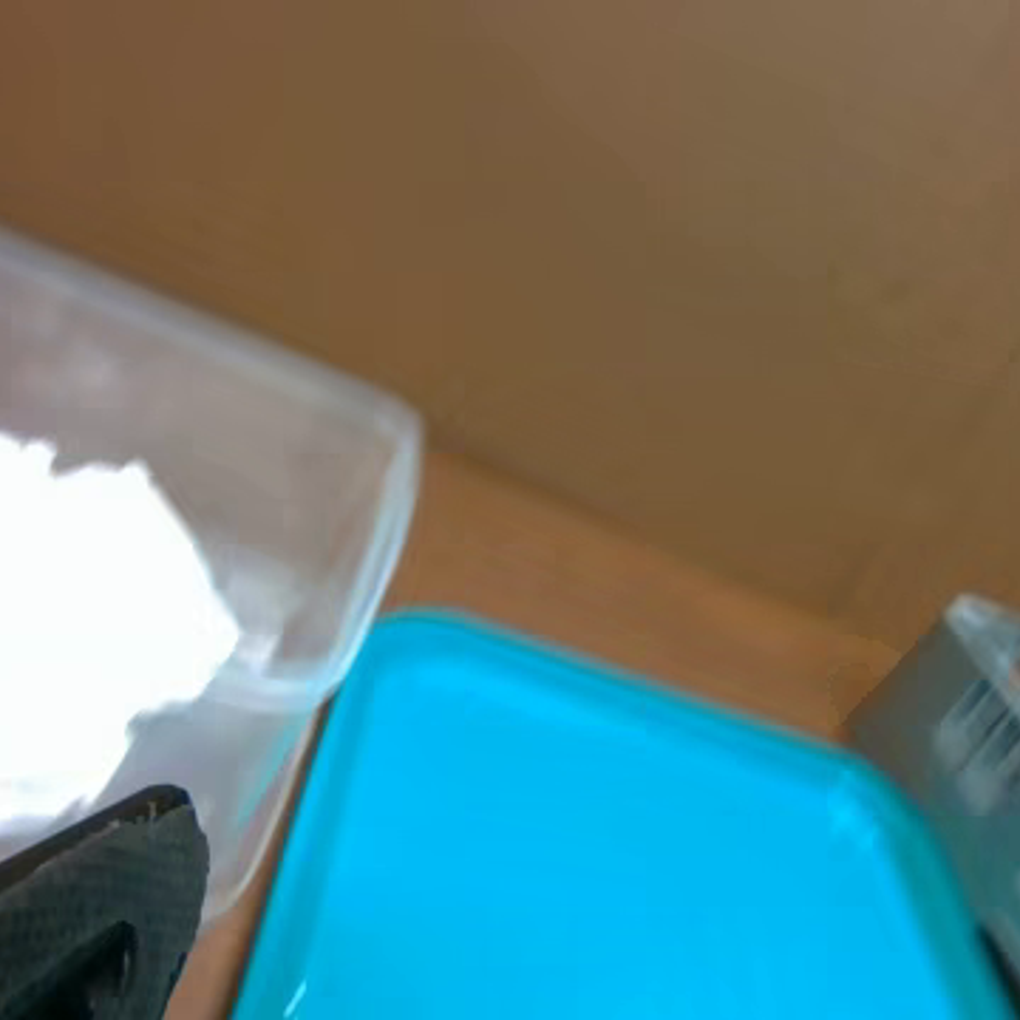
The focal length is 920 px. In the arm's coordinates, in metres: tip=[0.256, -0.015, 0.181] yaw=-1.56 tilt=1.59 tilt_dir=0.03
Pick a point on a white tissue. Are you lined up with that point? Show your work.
White tissue: pixel (52, 607)
Spot straight below the gripper: below the image
Gap right in the image ≈ -0.126 m
Gap up in the image ≈ 0.168 m
Image right, in the arm's axes = (cos(yaw), sin(yaw)) = (cos(-1.56), sin(-1.56)) = (0.011, -1.000)
Image up, in the arm's axes = (-sin(yaw), cos(yaw)) = (1.000, 0.011)
Move = gap right · image right + gap up · image up = -0.126 · (0.011, -1.000) + 0.168 · (1.000, 0.011) = (0.167, 0.128) m
Target = tip + move = (0.256, -0.015) + (0.167, 0.128) = (0.423, 0.113) m
Distance to move = √(0.167² + 0.128²) = 0.210 m
Lined up (within 0.02 m)? 0.210 ≥ 0.02, so no
